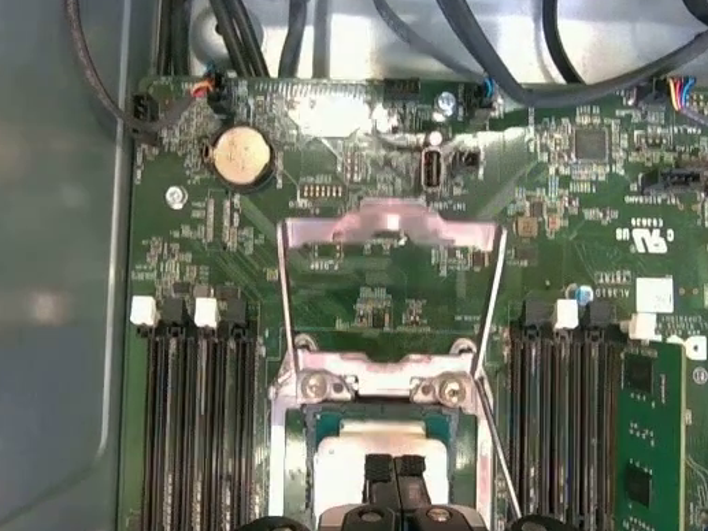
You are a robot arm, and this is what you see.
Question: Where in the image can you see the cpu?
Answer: column 338, row 453

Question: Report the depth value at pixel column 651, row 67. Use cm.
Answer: 18.2 centimeters

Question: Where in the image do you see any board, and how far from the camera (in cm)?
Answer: column 585, row 248, 18.8 centimeters

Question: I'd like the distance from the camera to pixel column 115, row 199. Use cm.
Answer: 18.7 centimeters

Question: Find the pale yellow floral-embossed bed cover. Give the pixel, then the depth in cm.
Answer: No pale yellow floral-embossed bed cover in view

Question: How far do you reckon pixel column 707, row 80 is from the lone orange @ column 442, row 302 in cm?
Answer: Not in frame

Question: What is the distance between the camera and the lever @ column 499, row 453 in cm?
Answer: 18.3 centimeters

